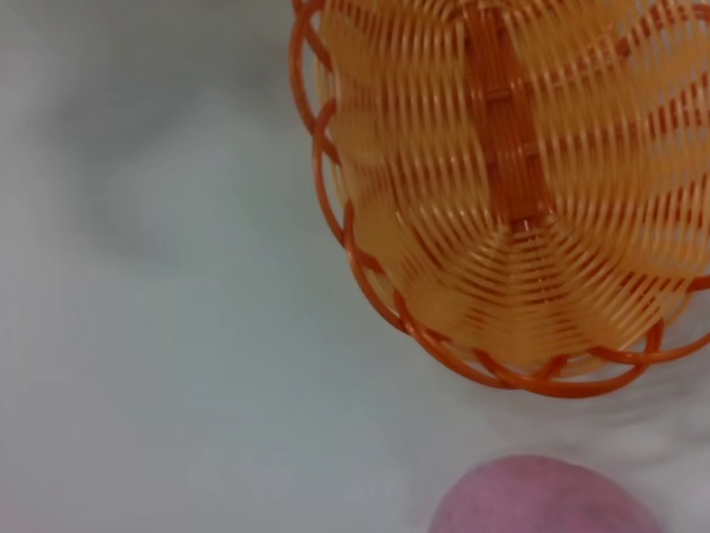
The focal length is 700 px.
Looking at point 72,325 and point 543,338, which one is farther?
point 72,325

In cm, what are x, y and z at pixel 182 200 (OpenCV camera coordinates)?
(-5.5, -2.1, 22.6)

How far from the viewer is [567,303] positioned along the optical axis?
0.638 feet

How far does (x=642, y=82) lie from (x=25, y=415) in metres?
0.208

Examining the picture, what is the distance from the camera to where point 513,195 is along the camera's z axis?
0.211 metres

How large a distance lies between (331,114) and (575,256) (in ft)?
0.264

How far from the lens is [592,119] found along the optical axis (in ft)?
0.686

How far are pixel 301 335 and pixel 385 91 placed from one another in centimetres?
7.9

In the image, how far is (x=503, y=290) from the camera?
0.200 metres

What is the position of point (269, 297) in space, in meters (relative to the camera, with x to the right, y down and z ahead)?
(-0.027, 0.010, 0.218)

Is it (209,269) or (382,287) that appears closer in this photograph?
(382,287)

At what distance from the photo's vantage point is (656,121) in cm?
19.9

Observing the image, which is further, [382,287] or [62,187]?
[62,187]

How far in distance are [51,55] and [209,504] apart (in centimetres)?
15.7

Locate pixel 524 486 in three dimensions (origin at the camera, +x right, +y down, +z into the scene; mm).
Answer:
(46, 59, 189)

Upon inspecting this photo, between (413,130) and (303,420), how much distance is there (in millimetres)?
94

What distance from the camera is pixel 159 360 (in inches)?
8.50

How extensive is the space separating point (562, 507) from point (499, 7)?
15.1 cm

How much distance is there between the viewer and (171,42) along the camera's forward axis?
0.238 m

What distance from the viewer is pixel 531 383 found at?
6.74 inches

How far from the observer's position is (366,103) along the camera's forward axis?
0.208m
